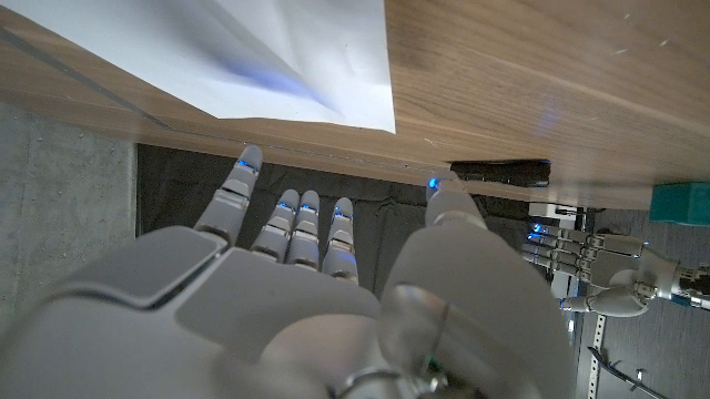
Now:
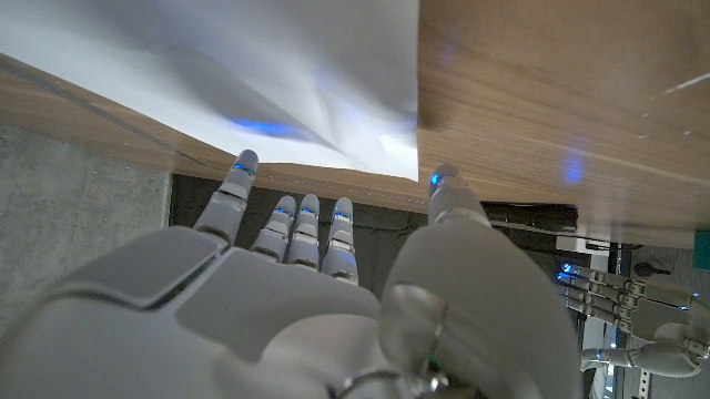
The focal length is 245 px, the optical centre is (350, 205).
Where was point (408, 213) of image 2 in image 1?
[390, 183]
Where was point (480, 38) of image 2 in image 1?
out of view
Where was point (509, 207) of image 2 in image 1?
[485, 165]
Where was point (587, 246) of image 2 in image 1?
[556, 211]
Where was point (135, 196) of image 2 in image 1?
[94, 168]
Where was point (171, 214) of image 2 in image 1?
[138, 188]
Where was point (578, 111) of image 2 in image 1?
[559, 14]
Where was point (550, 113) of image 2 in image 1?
[530, 19]
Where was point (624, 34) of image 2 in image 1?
out of view
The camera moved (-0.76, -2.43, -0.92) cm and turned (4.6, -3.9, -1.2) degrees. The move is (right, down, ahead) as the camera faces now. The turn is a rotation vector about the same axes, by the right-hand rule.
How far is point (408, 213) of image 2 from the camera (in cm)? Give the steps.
In image 1: (390, 183)
Lens distortion: small
With the camera's turn undone = (390, 183) rotated by (-4.6, 3.9, 1.2) degrees = (407, 204)
Parallax in y = 204 − 213 = -9 px, too small to triangulate
Estimated depth ≈ 88.1 cm
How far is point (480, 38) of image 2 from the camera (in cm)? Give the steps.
In image 1: out of view, so can't triangulate
Estimated depth ≈ 8.0 cm
